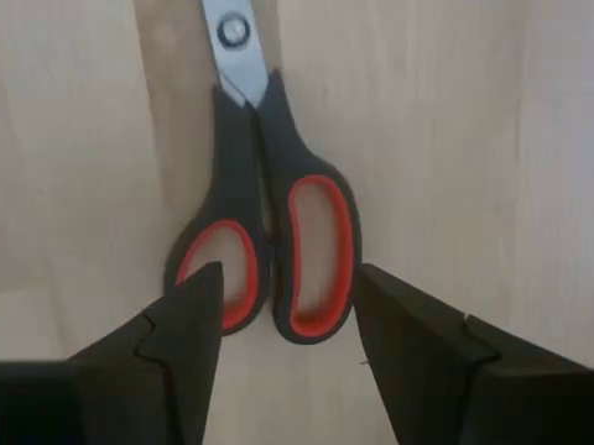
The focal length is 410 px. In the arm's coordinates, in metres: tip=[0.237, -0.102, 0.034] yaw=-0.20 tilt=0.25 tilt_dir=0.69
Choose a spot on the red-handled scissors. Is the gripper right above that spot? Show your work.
Red-handled scissors: at (270, 235)
Where the gripper would land: (256, 255)
Gap right in the picture ≈ 0.006 m
Gap up in the picture ≈ 0.007 m
Picture right, in the arm's axes = (cos(yaw), sin(yaw)) = (cos(-0.20), sin(-0.20)) = (0.980, -0.199)
Picture up, in the arm's axes = (-sin(yaw), cos(yaw)) = (0.199, 0.980)
Move = gap right × picture right + gap up × picture up = 0.006 × (0.980, -0.199) + 0.007 × (0.199, 0.980) = (0.007, 0.006) m
New position = tip + move = (0.237, -0.102) + (0.007, 0.006) = (0.244, -0.096) m
Distance to move = √(0.007² + 0.006²) = 0.009 m
Lined up (within 0.02 m)? 0.009 < 0.02, so yes
